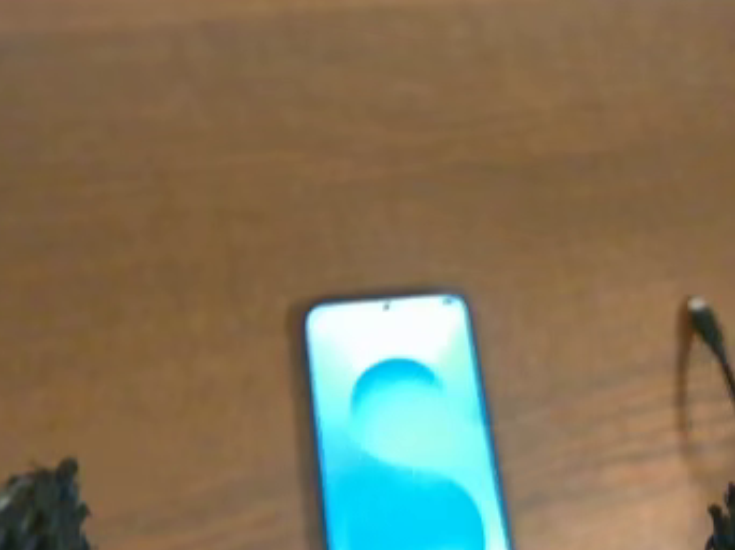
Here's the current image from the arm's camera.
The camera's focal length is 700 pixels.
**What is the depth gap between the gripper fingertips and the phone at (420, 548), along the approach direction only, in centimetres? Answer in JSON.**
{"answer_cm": 13.3}

